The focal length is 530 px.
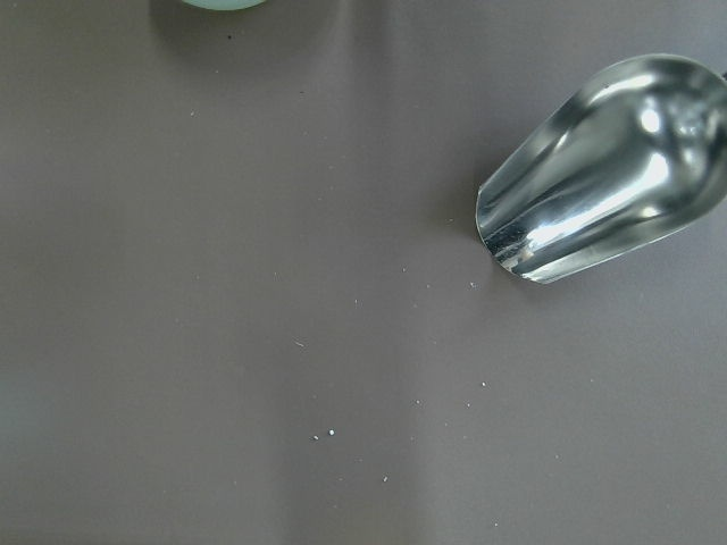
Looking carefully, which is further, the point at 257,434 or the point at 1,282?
the point at 1,282

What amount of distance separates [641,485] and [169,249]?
1.100ft

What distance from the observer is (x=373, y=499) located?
0.336m

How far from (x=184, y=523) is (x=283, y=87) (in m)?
0.301

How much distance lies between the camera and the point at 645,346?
316 millimetres

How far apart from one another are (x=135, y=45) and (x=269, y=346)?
232mm

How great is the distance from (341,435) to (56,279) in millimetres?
229

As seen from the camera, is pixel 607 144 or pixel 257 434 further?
pixel 257 434

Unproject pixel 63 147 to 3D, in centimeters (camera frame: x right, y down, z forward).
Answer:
(-21.6, -8.9, 37.4)

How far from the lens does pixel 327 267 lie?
0.345 meters

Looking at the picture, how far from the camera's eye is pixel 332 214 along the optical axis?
34.6cm

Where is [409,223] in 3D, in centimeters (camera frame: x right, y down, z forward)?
(2.9, -3.1, 33.9)

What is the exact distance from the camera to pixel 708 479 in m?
0.309

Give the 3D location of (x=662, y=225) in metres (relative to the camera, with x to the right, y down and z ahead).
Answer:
(0.163, -0.025, 0.288)

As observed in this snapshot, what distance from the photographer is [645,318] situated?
0.317m

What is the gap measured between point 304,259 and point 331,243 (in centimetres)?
2.0

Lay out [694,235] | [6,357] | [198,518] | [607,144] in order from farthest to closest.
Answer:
[6,357] → [198,518] → [694,235] → [607,144]

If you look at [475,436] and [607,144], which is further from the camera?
[475,436]

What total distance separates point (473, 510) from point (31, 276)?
0.342 metres

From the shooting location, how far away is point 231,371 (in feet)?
1.153

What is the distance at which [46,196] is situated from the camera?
1.230ft

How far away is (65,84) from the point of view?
376mm

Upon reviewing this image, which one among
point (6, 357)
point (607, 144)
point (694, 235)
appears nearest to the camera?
point (607, 144)
